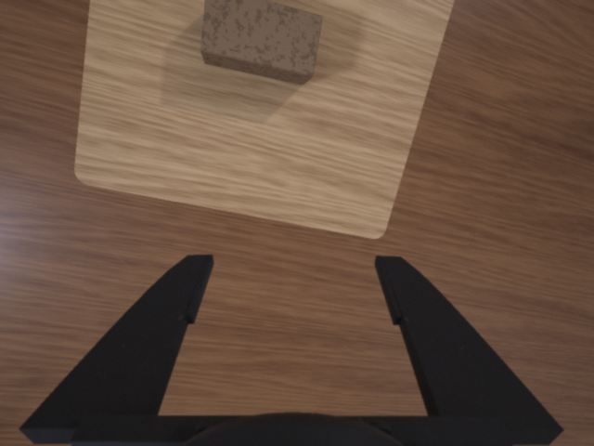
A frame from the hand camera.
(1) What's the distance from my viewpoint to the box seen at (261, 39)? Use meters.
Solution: 0.206m, roughly.
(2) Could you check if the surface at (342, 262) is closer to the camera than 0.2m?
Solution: No
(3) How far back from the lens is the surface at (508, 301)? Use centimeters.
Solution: Around 35.1cm.
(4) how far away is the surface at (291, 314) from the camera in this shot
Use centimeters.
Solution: Roughly 30.1cm.
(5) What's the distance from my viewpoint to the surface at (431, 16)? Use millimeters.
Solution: I'd say 259mm.
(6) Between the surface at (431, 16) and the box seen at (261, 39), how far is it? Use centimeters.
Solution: Roughly 15.3cm.
